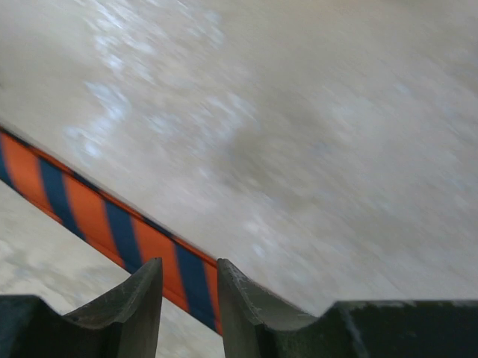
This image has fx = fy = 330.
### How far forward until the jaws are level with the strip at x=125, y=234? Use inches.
2.5

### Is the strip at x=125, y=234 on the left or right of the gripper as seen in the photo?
left

